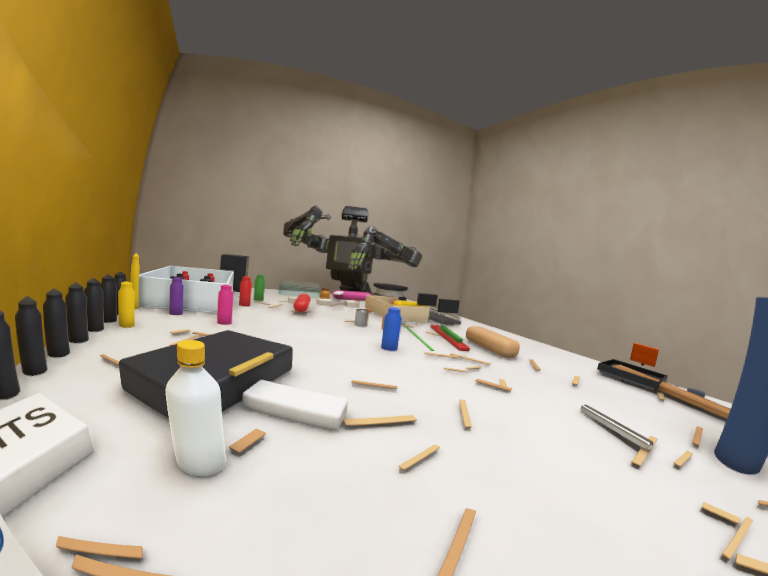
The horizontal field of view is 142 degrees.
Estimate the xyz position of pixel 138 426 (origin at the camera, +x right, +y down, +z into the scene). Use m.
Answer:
(-0.290, 0.163, 0.259)

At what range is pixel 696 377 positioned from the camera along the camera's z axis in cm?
110.4

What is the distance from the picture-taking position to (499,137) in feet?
9.150

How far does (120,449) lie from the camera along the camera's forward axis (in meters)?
0.210

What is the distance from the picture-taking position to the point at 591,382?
2.059 ft

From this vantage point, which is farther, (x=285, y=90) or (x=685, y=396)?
(x=285, y=90)

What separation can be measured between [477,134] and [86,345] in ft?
11.987

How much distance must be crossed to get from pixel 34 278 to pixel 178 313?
2.726 ft

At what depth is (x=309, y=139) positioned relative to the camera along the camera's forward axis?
7.754ft

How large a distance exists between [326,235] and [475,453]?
2.381 meters

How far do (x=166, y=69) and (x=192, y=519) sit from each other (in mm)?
2861

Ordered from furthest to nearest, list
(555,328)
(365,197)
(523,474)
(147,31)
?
(365,197), (555,328), (147,31), (523,474)

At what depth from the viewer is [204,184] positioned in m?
2.055

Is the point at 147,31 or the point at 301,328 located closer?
the point at 301,328

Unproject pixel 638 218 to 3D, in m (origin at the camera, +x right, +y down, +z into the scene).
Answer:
(1.707, -0.466, 1.553)

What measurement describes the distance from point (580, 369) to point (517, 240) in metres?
2.060

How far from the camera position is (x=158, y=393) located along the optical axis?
29.2 centimetres

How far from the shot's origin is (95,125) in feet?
3.068

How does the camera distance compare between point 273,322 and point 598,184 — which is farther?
point 598,184

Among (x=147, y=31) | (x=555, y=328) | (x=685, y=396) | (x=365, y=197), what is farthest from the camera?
(x=365, y=197)

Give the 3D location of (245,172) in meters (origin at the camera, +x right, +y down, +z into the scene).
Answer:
(-1.103, -0.919, 2.185)

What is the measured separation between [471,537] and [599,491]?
0.178 meters

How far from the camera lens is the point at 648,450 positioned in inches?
11.52
